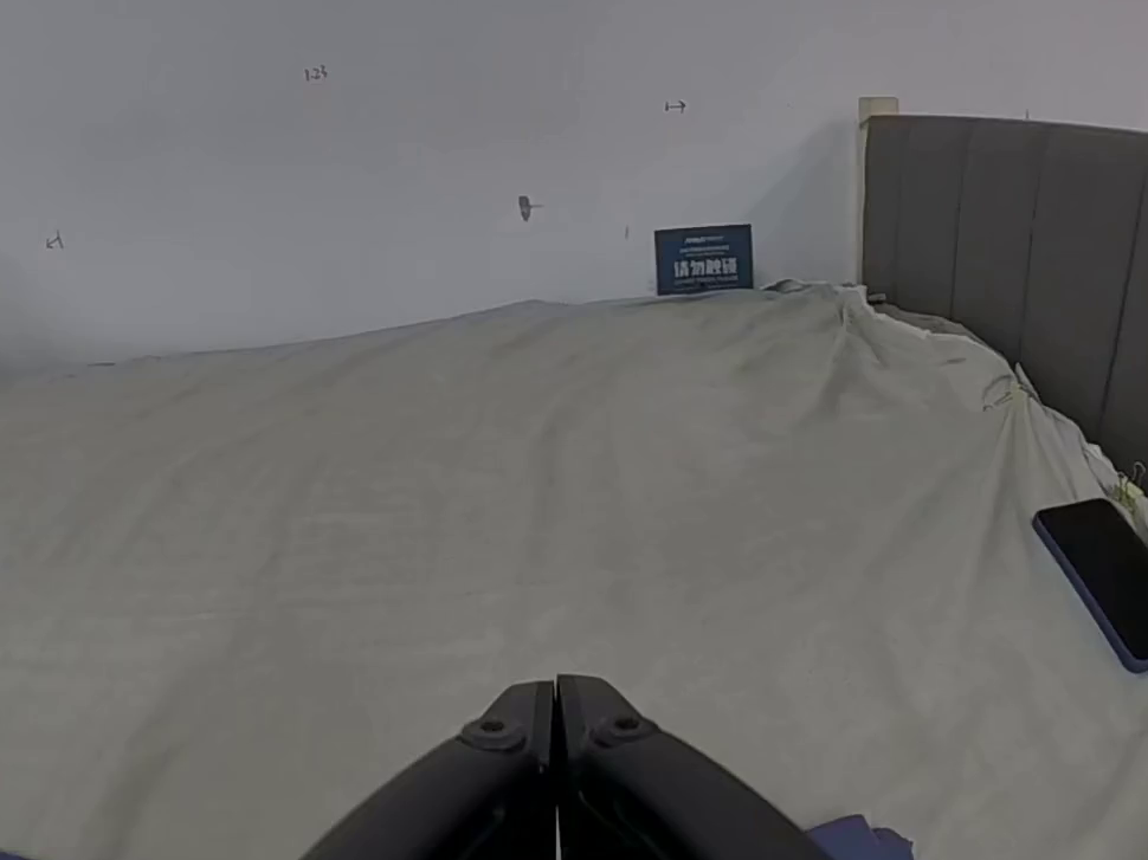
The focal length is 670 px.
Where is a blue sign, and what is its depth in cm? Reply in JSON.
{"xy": [690, 257], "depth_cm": 116.4}
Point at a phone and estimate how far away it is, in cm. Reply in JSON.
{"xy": [1132, 597], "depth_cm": 34.1}
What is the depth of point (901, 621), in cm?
38.2
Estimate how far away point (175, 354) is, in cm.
119.7
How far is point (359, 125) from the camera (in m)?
1.06
